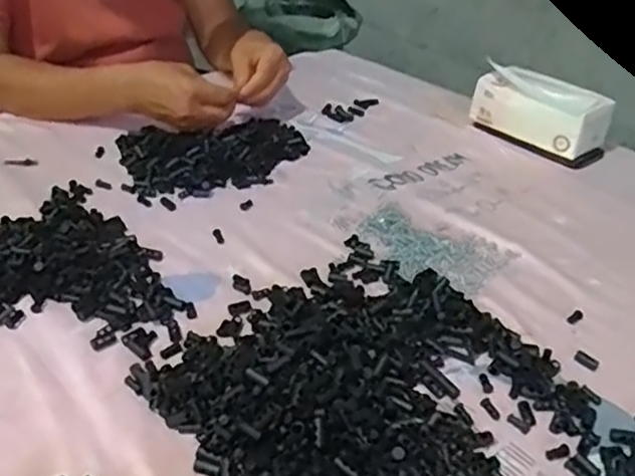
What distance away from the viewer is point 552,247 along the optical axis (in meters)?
0.69

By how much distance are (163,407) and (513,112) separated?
0.64 m

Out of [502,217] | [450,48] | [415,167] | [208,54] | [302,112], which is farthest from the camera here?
[450,48]

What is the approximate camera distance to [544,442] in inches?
18.52

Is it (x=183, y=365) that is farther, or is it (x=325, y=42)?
(x=325, y=42)

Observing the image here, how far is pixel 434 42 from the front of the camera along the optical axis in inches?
53.36

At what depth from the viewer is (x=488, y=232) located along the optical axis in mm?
704

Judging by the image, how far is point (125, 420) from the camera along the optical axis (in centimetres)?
45.3

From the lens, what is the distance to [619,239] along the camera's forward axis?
710mm

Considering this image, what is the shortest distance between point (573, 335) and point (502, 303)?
0.212 ft

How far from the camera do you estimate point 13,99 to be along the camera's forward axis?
851 millimetres

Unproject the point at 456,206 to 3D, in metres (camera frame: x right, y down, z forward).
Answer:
(0.156, -0.036, 0.749)

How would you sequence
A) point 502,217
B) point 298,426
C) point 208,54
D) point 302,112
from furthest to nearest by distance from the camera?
1. point 208,54
2. point 302,112
3. point 502,217
4. point 298,426

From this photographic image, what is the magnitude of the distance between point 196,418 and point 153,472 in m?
0.04

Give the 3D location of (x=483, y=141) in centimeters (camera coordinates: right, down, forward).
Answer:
(22.6, -13.2, 90.5)

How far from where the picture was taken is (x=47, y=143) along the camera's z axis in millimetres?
794

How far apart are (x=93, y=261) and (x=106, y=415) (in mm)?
173

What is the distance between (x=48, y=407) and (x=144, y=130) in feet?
1.55

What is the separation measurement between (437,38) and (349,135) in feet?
1.81

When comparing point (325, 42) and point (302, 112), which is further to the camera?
point (325, 42)

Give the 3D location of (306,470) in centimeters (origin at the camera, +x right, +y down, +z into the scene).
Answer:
(-0.7, 14.6, 41.8)

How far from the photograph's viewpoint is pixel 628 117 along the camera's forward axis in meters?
1.12

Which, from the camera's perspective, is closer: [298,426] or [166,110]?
[298,426]
